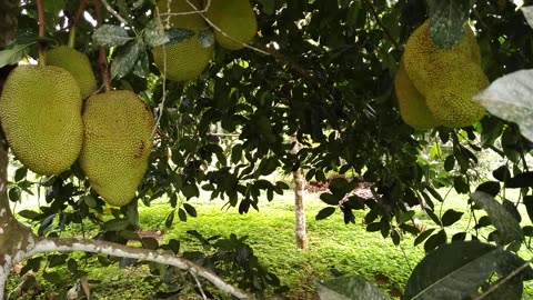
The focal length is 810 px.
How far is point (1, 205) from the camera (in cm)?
238.8
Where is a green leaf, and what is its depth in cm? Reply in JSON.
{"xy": [499, 217], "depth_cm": 184.1}
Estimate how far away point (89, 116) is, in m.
2.63
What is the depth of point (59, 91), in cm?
253.3
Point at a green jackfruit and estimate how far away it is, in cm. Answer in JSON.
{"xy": [116, 145], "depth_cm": 262.1}
